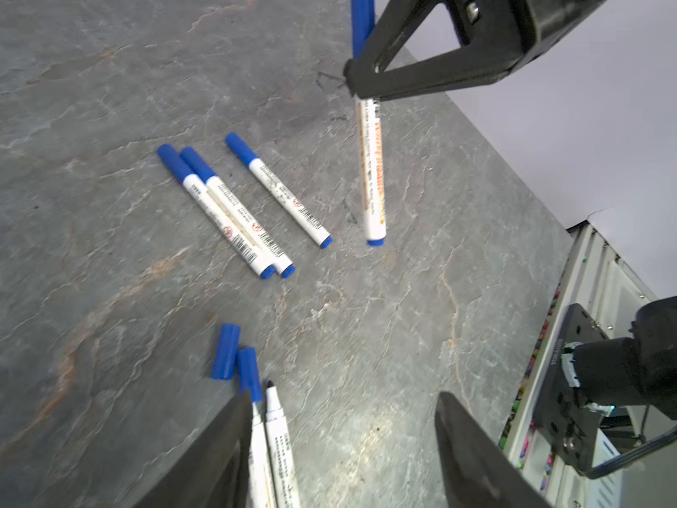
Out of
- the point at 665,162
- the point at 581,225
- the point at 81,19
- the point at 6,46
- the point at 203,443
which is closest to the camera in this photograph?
the point at 203,443

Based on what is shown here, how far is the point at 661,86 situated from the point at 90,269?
68.5cm

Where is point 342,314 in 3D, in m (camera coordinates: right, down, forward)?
(0.003, 0.050, 0.256)

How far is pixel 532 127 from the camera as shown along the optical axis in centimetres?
49.1

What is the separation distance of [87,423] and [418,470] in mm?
228

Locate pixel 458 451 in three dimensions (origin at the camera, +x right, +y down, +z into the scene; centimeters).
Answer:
(3.0, 4.7, 7.4)

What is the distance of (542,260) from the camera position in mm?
421

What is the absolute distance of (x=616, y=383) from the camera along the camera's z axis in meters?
0.286

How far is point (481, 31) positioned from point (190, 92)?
0.901 feet

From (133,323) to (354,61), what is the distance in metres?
0.206

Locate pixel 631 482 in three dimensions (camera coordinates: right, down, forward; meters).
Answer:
(0.318, 0.232, 0.314)

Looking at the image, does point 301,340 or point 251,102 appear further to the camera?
point 251,102

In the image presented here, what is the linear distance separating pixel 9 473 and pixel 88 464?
3.2cm

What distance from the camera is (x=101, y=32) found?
271 millimetres

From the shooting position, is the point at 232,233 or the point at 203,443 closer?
the point at 203,443

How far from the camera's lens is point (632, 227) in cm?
49.9

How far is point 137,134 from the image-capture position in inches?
9.65

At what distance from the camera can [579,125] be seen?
18.10 inches

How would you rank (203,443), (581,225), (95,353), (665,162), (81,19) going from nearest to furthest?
1. (203,443)
2. (95,353)
3. (81,19)
4. (665,162)
5. (581,225)

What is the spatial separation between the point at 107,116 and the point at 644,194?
732 mm

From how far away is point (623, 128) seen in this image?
436 mm

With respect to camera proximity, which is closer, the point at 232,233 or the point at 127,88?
the point at 232,233

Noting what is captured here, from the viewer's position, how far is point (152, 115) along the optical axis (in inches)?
10.16
